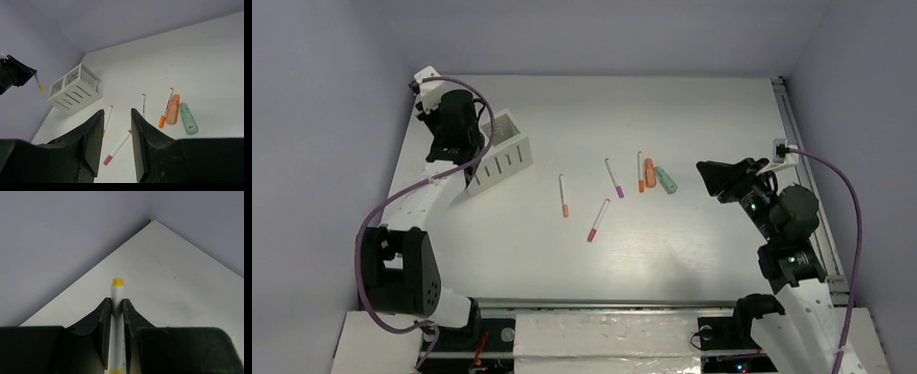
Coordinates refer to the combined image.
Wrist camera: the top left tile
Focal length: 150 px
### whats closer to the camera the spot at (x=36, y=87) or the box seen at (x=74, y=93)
I'd say the box seen at (x=74, y=93).

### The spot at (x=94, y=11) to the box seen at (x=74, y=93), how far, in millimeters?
Looks like 395 mm.

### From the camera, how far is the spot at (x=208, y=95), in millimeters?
It's roughly 370 mm from the lens.

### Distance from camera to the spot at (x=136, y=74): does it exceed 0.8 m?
no

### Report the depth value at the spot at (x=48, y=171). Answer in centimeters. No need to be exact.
It's about 5 cm away.

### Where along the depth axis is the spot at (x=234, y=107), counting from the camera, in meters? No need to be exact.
Roughly 0.32 m from the viewpoint.

